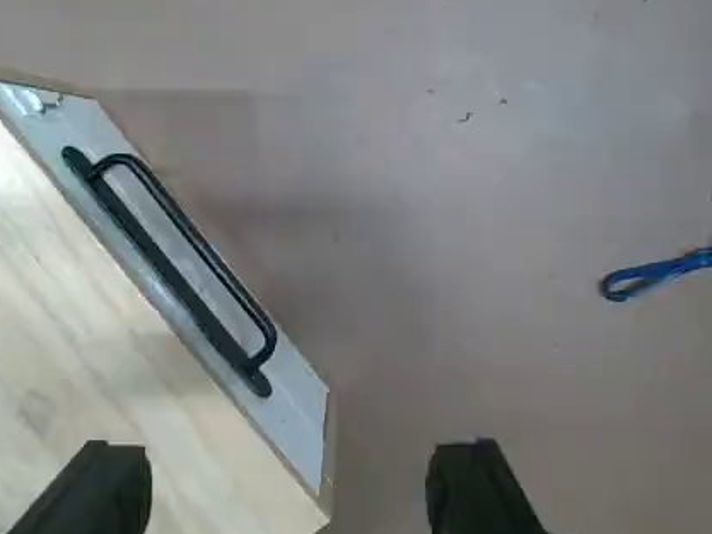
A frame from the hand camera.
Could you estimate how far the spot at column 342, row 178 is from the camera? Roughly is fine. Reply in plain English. That's 57 centimetres.
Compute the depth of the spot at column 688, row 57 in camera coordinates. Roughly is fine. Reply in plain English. 55 centimetres.
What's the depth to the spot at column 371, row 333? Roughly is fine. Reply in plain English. It's about 59 centimetres away.
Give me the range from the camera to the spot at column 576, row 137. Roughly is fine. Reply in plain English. 56 centimetres from the camera.
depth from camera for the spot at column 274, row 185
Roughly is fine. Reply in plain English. Its depth is about 57 centimetres.
